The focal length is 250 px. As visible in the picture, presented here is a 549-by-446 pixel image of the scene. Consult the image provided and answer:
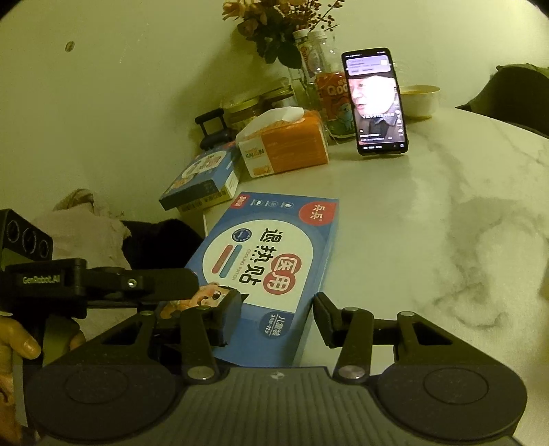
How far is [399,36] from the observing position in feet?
1.819

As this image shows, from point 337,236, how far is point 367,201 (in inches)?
2.40

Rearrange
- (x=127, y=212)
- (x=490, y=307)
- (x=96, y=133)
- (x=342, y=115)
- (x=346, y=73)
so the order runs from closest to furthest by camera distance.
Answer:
(x=490, y=307)
(x=346, y=73)
(x=342, y=115)
(x=96, y=133)
(x=127, y=212)

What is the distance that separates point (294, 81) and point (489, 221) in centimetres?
50.1

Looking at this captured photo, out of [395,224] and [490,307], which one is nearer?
[490,307]

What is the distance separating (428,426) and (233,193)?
38.0 cm

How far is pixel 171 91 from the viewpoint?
0.518 meters

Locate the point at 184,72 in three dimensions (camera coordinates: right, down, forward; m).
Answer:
(-0.227, -0.401, 0.501)

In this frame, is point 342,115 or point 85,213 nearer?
point 342,115

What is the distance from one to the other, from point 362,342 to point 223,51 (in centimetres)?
65.9

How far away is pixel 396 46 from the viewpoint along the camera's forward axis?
572 mm

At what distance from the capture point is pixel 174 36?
44.1 cm

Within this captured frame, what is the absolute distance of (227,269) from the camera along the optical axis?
0.165 m

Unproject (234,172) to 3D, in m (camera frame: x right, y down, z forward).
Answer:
(-0.071, -0.107, 0.408)

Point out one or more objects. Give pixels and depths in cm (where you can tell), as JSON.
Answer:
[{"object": "white marble table", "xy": [429, 223], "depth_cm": 21.0}, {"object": "bowl", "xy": [420, 100], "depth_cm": 37.9}, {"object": "orange tissue box", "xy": [288, 144], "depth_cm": 36.5}, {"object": "blue cooling-patch box", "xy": [271, 254]}, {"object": "phone", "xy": [377, 103], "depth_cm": 31.0}]

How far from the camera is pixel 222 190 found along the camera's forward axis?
371 millimetres

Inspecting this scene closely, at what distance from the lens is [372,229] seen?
23.3 centimetres

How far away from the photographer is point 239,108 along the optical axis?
516 mm
